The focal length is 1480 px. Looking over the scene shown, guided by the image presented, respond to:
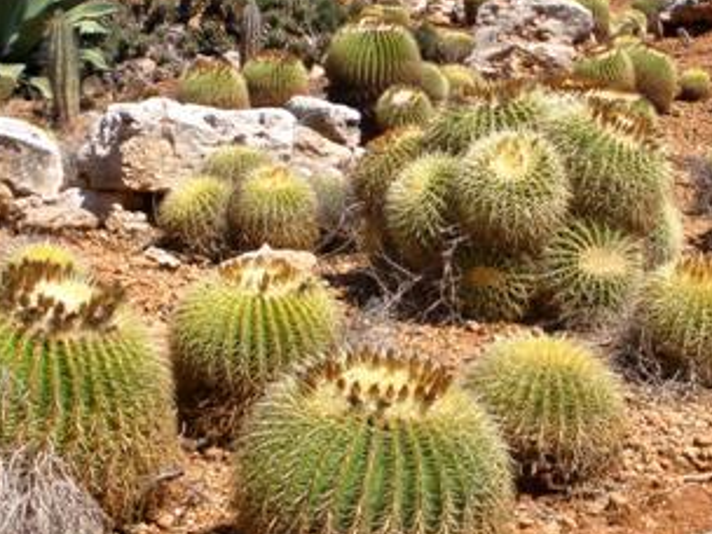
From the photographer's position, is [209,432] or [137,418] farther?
[209,432]

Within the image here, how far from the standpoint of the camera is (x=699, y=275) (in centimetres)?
632

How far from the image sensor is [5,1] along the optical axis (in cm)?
1232

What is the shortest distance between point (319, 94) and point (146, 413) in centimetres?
773

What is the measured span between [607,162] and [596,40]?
9.54 m

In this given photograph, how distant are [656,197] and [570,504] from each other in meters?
2.08

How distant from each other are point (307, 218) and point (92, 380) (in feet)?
11.9

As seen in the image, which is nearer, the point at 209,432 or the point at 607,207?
the point at 209,432

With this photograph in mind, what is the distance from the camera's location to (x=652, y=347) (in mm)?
6254

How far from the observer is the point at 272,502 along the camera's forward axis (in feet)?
13.8

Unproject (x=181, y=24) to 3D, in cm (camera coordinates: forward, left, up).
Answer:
(1605, 188, 262)

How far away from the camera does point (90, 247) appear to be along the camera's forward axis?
8219 millimetres

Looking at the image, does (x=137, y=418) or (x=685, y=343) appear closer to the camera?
(x=137, y=418)

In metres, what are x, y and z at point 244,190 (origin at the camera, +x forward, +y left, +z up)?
(8.00, 0.59, 0.41)

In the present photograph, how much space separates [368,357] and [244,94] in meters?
6.93

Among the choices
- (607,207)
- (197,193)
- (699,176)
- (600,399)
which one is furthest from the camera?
(699,176)

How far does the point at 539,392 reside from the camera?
5.21m

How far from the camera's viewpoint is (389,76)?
11.1 metres

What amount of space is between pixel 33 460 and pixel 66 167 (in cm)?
529

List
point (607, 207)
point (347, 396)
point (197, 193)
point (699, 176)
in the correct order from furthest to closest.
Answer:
point (699, 176)
point (197, 193)
point (607, 207)
point (347, 396)

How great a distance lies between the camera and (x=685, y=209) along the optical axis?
969 centimetres

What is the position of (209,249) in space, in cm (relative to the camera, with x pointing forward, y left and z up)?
(805, 79, 10)

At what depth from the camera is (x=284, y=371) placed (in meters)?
5.33
